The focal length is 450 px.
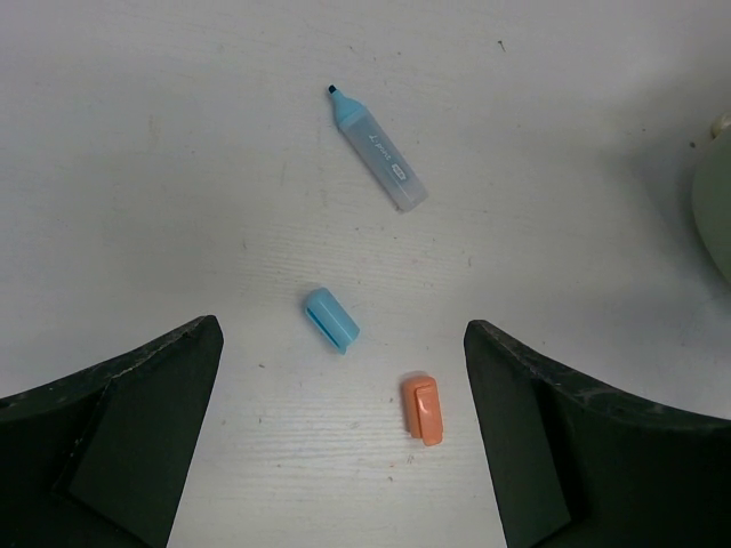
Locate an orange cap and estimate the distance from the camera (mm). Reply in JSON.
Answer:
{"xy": [423, 408], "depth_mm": 312}

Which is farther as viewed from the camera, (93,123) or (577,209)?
(577,209)

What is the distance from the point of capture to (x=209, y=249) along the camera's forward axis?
0.964ft

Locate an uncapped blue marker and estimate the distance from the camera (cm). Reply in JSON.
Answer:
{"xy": [377, 148], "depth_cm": 31.5}

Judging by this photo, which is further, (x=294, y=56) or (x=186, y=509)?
(x=294, y=56)

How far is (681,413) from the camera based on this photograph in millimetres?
72

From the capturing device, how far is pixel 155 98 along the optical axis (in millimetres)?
290

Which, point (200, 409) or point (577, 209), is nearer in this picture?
point (200, 409)

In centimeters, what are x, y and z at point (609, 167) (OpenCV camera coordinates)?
(21.5, -9.4, 37.8)

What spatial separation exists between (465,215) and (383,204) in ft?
0.216

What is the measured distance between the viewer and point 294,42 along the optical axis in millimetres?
315

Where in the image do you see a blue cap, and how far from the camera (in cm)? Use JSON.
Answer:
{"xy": [329, 317], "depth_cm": 29.3}

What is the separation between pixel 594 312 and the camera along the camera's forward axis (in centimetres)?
36.7

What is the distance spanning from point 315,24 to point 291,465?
0.309 meters

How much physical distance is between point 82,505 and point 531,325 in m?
0.330

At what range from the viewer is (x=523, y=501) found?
0.323ft

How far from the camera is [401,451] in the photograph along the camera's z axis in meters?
0.320

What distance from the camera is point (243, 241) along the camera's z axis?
0.983ft

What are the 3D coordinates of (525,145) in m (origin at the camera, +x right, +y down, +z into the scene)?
(0.136, -0.107, 0.358)

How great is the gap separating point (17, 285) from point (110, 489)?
240mm
